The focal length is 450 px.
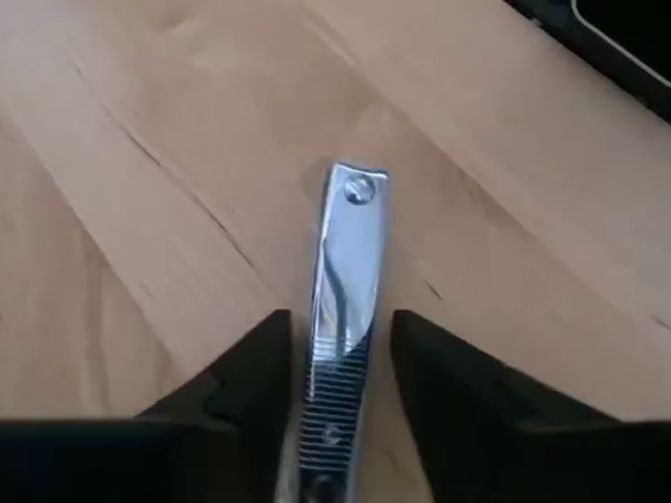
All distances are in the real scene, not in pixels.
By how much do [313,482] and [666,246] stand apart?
97 millimetres

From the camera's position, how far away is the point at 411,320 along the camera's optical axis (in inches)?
3.83

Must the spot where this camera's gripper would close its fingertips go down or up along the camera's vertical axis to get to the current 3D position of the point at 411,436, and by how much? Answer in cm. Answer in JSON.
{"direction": "down", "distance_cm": 1.9}

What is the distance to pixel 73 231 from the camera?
0.11 meters

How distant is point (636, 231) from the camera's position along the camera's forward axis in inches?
4.42

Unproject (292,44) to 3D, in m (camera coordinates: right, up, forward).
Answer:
(-0.012, 0.059, 0.128)

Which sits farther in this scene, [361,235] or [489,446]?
[361,235]

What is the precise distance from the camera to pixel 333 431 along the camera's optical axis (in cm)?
9.0

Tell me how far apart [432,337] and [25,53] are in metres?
0.14

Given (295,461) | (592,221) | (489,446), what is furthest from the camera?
(592,221)

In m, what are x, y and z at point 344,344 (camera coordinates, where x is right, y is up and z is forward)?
(0.002, -0.019, 0.094)

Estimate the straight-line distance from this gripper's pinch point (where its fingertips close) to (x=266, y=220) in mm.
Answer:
34

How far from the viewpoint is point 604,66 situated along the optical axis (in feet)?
0.41

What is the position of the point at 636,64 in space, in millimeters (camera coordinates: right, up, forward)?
(78, 49, 123)

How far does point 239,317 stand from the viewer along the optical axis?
10.3 centimetres

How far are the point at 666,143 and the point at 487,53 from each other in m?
0.05

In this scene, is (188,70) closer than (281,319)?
No

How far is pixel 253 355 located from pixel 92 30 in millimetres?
113

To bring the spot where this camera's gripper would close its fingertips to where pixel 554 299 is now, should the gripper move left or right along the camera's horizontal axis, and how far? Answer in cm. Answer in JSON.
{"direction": "right", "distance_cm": 4.7}

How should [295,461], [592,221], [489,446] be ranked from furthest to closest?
[592,221] → [295,461] → [489,446]

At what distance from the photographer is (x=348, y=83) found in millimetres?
124

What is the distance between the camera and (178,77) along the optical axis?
0.12 meters

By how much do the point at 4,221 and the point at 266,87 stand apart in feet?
0.25

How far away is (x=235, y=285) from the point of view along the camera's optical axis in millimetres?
105

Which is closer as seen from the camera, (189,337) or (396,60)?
(189,337)

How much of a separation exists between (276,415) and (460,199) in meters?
0.07

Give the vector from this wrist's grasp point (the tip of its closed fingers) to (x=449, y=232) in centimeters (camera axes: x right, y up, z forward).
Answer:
(2.5, 2.5, 0.1)
